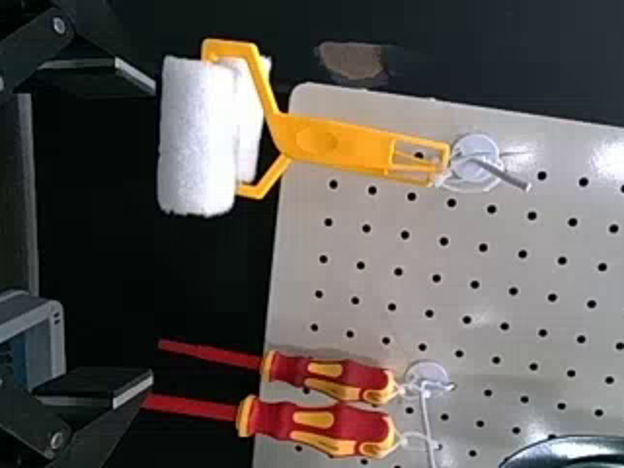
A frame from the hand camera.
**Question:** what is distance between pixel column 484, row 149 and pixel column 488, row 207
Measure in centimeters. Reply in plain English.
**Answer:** The actual distance between pixel column 484, row 149 and pixel column 488, row 207 is close to 4.3 cm.

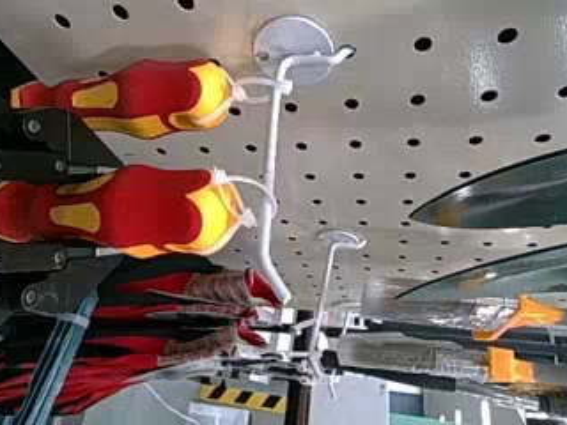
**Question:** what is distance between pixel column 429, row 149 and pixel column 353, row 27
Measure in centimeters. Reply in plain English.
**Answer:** The actual distance between pixel column 429, row 149 and pixel column 353, row 27 is close to 8.3 cm.

